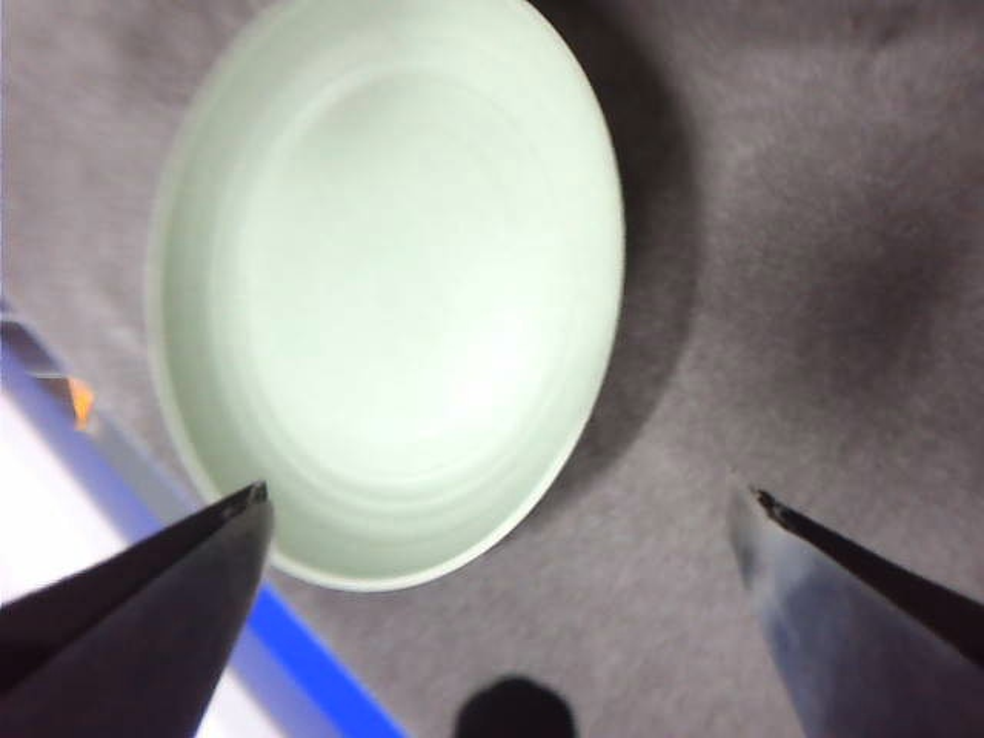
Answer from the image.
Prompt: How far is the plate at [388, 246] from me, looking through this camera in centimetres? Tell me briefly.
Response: Approximately 24.2 cm.

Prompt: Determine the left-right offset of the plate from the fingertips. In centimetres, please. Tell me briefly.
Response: 4.0 cm to the left or so.

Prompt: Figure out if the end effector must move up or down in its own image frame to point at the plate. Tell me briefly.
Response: Up, in the image.

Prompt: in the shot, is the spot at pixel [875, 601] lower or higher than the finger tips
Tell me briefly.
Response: The spot at pixel [875, 601] is lower in the shot.

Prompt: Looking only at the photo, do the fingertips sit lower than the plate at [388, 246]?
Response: Yes.

